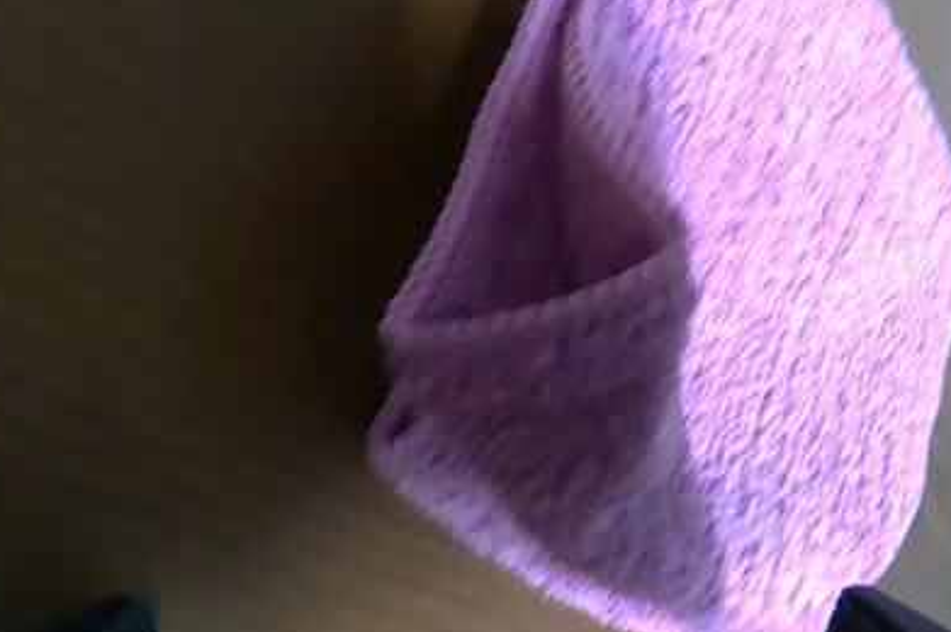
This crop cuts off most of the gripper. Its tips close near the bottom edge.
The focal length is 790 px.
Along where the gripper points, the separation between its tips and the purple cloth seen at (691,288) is 12 mm.
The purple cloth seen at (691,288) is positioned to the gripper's right.
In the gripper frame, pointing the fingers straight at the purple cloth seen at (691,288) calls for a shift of 25 mm right and 39 mm up.
